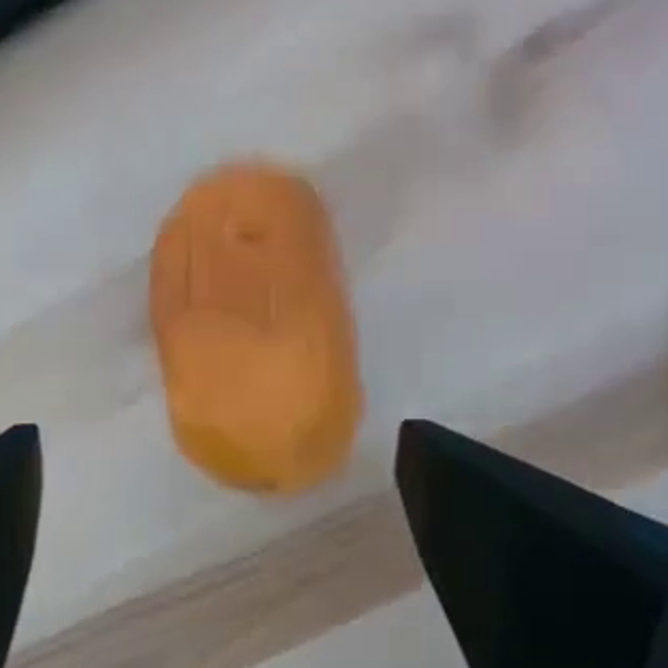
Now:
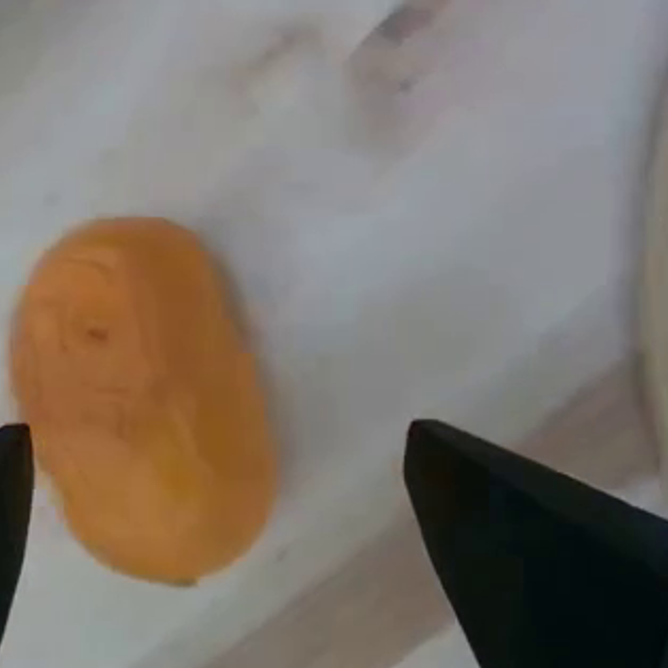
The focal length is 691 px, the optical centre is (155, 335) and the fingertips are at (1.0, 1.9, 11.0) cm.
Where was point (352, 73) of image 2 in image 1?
[489, 74]
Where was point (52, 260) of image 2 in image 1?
[217, 177]
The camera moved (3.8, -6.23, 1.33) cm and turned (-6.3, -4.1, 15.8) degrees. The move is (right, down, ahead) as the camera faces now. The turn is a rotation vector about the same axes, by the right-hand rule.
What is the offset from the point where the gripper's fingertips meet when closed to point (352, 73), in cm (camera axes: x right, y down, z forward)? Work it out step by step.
Same point in image 1: (489, 74)
Lens distortion: small
With the camera's turn undone = (489, 74) rotated by (6.3, 4.1, -15.8) degrees = (469, -126)
Parallax in y = -126 - 73 = -199 px
Pixels from centre = -126 - 335 = -461 px
Depth = (focal length × move down - pixels from centre × move ahead) / parallax = (691 × (-6.23) - (-461) × 1.33) / (-199) = (-4304.93 - (-613.13)) / (-199) = -3691.8 / (-199) = 18.6 cm
Right of the camera = (x - centre x) × depth / focal length = (352 - 155) × 18.6 / 691 = 5.3 cm
Down from the camera = (y - centre y) × depth / focal length = (73 - 335) × 18.6 / 691 = -7.1 cm
From the fingertips = (right, down, depth) - fingertips = (5.3, -7.1, 18.6) - (1.0, 1.9, 11.0) = (4.3, -9.0, 7.6) cm
If I closed now, would that point be between the fingertips? no
